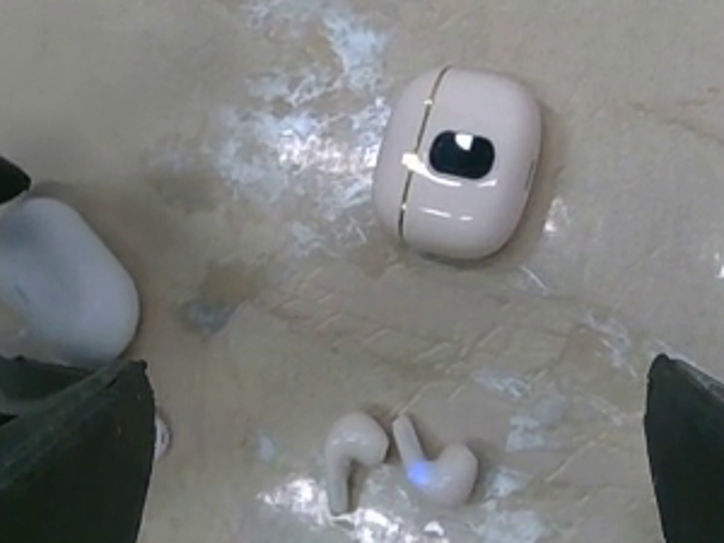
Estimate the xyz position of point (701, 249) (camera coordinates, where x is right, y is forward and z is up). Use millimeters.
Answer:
(91, 251, 6)

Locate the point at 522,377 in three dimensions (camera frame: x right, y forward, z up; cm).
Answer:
(4.6, 26.7, -3.0)

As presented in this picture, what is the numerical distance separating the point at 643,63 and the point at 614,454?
11.0cm

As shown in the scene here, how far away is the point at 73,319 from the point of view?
0.313 meters

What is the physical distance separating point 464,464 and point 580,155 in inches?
3.66

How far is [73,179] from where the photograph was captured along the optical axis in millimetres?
350

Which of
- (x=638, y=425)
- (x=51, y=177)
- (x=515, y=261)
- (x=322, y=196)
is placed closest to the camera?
(x=638, y=425)

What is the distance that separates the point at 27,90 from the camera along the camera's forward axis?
14.43 inches

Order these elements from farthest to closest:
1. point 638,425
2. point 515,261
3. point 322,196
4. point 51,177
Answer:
1. point 51,177
2. point 322,196
3. point 515,261
4. point 638,425

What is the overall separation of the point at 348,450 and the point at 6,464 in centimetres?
17.9

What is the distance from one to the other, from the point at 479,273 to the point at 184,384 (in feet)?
0.350

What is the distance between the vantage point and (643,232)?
0.258 meters

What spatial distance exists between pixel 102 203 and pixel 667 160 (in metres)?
0.195

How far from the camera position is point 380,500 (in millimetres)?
280

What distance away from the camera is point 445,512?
27.1 cm

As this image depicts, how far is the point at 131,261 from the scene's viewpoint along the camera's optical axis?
0.333 meters

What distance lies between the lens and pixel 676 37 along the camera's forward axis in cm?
26.2

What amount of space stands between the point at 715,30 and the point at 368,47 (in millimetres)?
107

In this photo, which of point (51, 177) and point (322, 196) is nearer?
point (322, 196)

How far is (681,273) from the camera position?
0.252 metres

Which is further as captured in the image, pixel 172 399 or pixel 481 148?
pixel 172 399

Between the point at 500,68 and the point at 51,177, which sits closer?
the point at 500,68

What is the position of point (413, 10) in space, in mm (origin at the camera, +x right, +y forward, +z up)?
(17, 300, 83)
